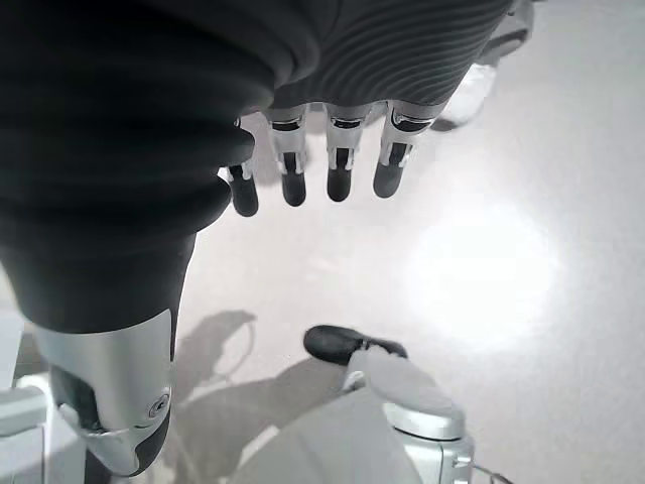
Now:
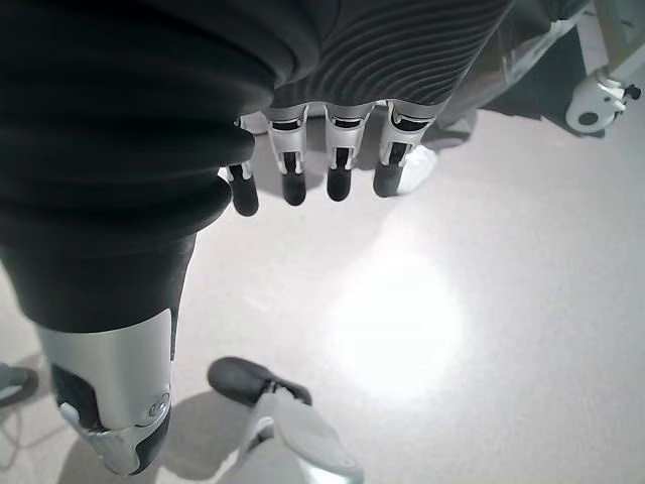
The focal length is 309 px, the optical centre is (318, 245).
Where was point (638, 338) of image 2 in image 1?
out of view
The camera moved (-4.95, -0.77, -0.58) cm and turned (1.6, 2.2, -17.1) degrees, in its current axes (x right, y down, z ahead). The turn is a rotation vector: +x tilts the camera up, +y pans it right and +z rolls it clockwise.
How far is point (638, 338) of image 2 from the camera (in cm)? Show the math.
Same point in image 1: out of view, so can't triangulate
Depth by eye ≈ 58.3 cm
